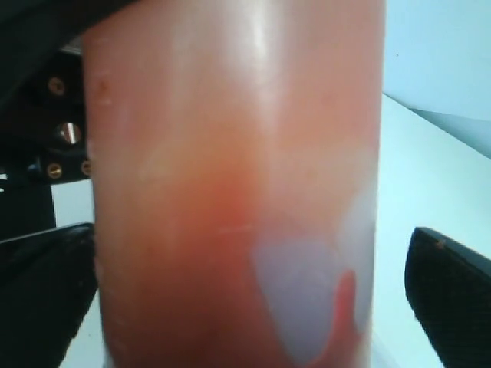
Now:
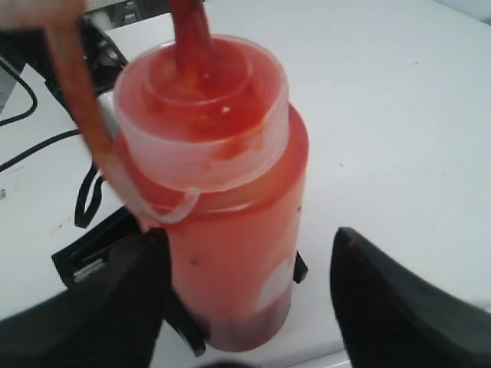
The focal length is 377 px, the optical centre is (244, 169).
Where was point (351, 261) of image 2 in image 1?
on the gripper
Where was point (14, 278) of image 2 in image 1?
out of view
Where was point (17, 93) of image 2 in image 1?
out of view
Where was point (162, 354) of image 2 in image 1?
out of view
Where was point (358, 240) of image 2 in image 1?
on the gripper
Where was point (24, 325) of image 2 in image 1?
on the gripper
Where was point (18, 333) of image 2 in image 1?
on the gripper
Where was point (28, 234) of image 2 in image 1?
out of view
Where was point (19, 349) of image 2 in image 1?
on the gripper
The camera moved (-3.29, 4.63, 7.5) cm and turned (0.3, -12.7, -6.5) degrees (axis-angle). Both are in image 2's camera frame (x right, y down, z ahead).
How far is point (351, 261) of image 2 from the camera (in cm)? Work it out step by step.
Match in image 1: it moves with the camera, so can't triangulate
Depth by eye ≈ 10.0 cm
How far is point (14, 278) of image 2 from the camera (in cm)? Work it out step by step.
Match in image 1: out of view, so can't triangulate
Depth by eye ≈ 33.9 cm
